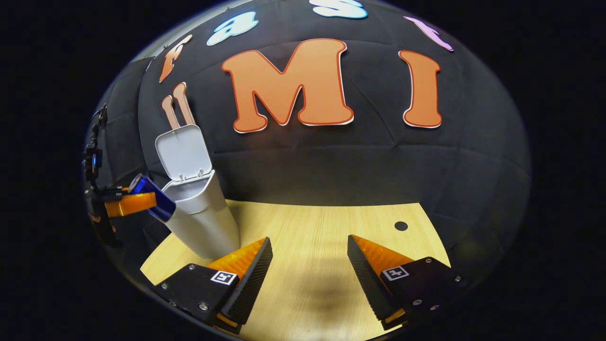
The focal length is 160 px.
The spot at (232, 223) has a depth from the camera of 50.3cm.
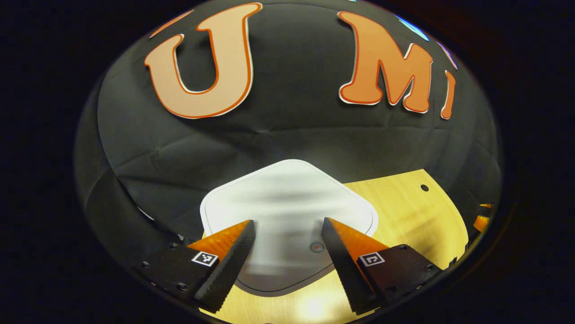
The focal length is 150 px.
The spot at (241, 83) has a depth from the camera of 22.2cm.
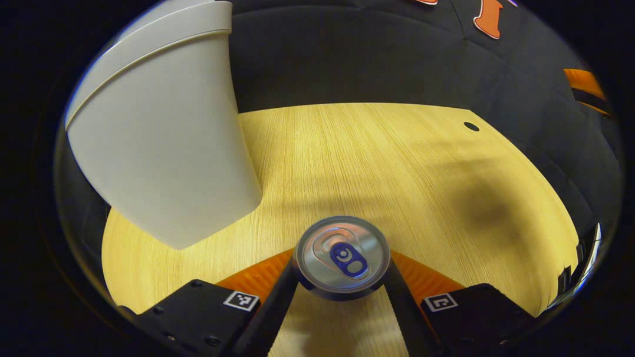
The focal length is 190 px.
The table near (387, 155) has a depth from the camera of 29.0cm.
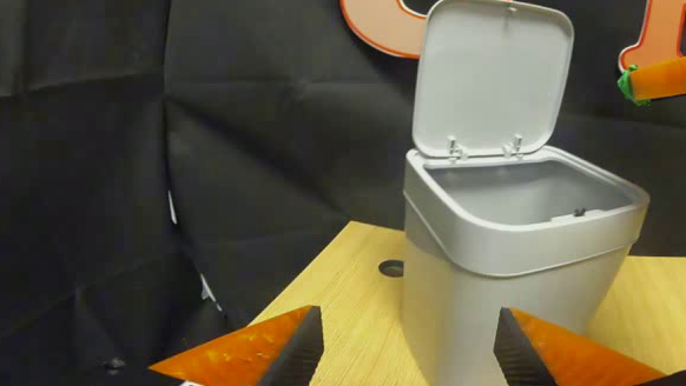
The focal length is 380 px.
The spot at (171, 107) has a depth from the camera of 62.9cm.
